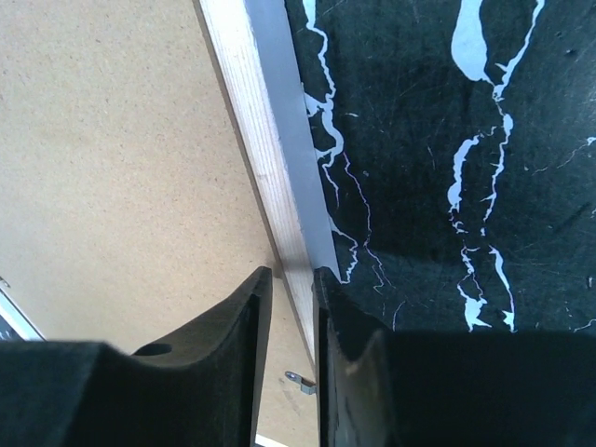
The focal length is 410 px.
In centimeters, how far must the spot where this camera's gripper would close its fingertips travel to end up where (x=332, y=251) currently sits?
2.5

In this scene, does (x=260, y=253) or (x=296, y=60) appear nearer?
(x=296, y=60)

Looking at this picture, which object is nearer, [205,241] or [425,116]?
[425,116]

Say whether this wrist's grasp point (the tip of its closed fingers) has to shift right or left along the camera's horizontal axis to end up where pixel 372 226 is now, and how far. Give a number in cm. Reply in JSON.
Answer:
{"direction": "right", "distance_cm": 3.1}

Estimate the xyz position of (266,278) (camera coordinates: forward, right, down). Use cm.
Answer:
(13.5, -1.0, 1.8)

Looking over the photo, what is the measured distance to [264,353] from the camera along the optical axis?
0.415 ft

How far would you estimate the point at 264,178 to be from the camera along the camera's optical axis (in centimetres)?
13.2

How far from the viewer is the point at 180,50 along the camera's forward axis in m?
0.118

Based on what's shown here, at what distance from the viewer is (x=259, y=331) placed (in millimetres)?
112

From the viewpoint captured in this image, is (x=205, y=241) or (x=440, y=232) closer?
(x=440, y=232)

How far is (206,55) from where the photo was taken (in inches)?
4.51

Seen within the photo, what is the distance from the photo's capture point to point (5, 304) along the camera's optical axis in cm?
35.6

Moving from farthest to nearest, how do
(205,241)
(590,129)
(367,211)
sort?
1. (205,241)
2. (367,211)
3. (590,129)

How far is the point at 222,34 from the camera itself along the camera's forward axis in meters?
0.109

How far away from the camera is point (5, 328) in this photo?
46.9 centimetres

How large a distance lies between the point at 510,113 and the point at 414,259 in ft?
0.207

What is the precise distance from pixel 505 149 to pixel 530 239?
0.033 metres

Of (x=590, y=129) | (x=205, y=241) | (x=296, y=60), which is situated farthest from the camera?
(x=205, y=241)

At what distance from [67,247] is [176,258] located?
8.7cm

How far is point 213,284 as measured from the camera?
185 millimetres

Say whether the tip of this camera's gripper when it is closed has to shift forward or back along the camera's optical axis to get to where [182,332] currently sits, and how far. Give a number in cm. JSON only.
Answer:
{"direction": "back", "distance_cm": 6.4}

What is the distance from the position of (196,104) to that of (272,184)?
34mm

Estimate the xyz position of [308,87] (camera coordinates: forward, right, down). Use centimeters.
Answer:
(12.8, 0.3, -4.3)

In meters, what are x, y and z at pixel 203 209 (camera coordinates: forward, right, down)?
(0.156, -0.036, -0.005)

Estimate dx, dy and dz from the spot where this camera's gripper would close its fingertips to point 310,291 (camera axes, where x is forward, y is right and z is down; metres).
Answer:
(0.010, 0.008, 0.008)

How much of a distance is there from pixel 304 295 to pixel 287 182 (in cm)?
5.2
